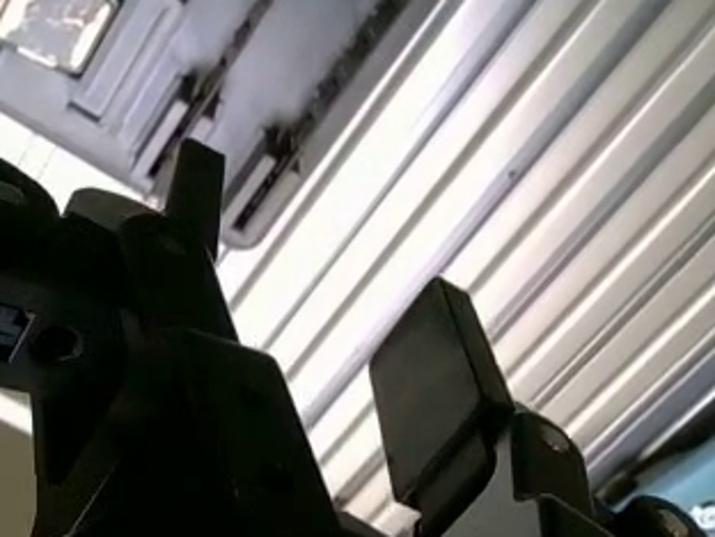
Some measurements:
Q: Which one is deeper in the image, the spot at (376, 253) or the spot at (21, 274)? Tell me briefly.
A: The spot at (376, 253), I'd say.
Q: Estimate depth: the spot at (649, 154). Answer in a sentence.
A: The depth is 35.6 cm.
Q: what is distance of the spot at (198, 115) to the camera
Answer in a sentence.
A: Its depth is about 32.1 cm.
